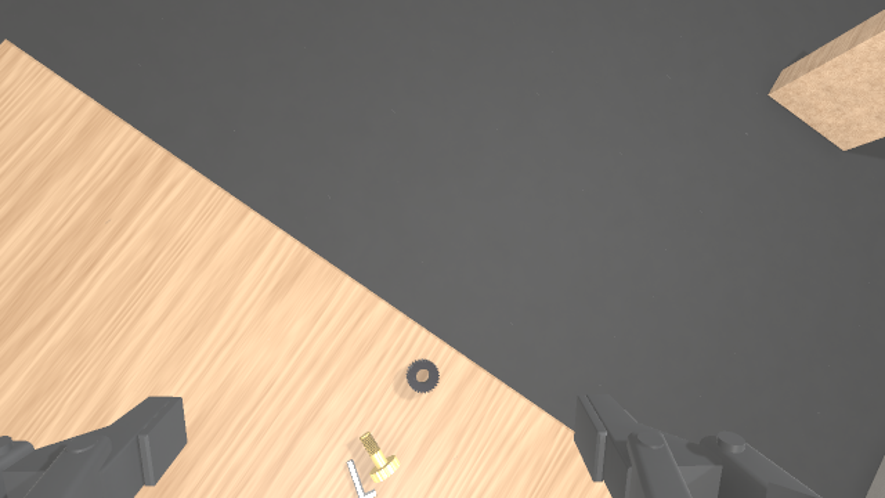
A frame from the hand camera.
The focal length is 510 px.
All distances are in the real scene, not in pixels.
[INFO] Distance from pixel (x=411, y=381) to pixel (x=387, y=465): 6.5 cm
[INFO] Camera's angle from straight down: 11 deg
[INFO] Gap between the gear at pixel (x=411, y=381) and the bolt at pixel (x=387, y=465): 4.6 cm
